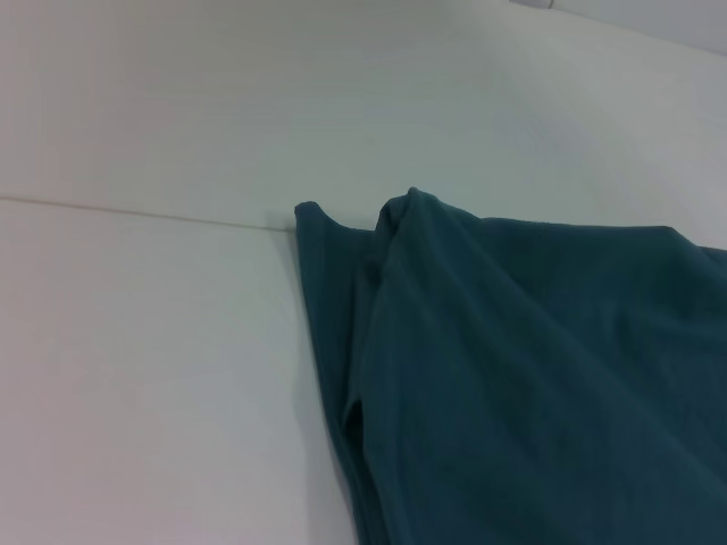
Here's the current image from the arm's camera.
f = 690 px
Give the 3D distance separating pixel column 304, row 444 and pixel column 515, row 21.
70.8 cm
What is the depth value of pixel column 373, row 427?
25.8 cm
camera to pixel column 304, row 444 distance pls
24.7 cm
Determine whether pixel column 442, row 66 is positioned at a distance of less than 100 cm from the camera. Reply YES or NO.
YES
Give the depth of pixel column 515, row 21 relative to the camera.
82.0 cm
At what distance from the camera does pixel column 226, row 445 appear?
23.6 cm
